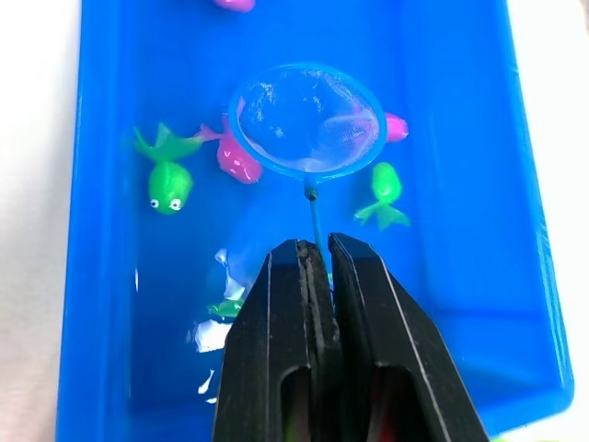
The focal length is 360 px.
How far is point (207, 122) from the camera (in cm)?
17.5
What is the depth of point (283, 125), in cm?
16.7
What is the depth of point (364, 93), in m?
0.175
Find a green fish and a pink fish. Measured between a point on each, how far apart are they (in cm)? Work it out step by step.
Green fish: pixel (170, 180), depth ≈ 15.6 cm
Pink fish: pixel (236, 161), depth ≈ 16.7 cm
Offset in the image plane ≈ 2.8 cm
Depth offset = 16.7 - 15.6 = 1.1 cm
Total distance = √(offset in the image plane² + depth offset²) = √(2.8² + 1.1²) = 3.0 cm
